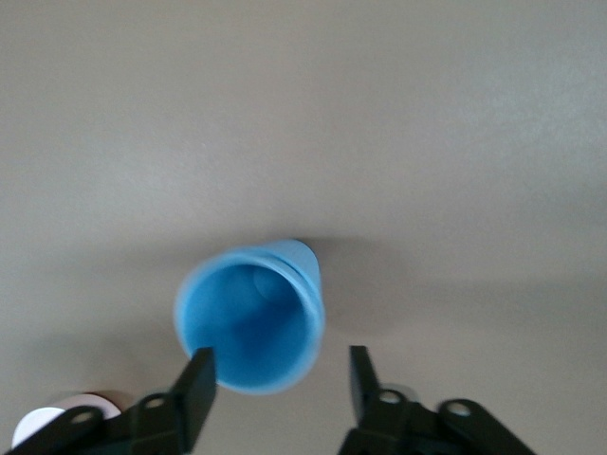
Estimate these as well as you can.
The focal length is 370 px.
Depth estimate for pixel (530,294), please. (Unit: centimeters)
Somewhere near 29.4cm.
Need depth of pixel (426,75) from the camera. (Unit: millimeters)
I'd estimate 288mm.
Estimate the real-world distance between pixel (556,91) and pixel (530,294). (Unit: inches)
Roughly 6.2in.
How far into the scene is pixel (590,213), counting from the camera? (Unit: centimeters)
Depth: 27.7cm.
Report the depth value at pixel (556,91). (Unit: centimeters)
Approximately 27.0cm.
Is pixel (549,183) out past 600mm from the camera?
No.
